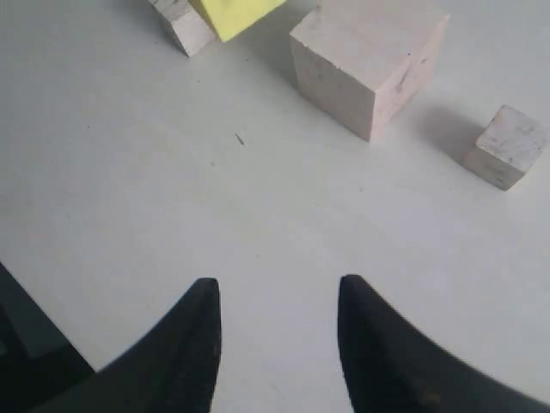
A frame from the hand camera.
Looking from the camera, should the label 'the smallest cube near (504,152) is on the left of the large block near (365,53)' be rejected?
yes

Would telling the robot to swing its gripper leftward in the camera frame send it away from it or toward it, with respect to the smallest cube near (504,152)?
away from it

After exchanging the two side halves of this picture, would the left half contain the large block near (365,53)?
yes

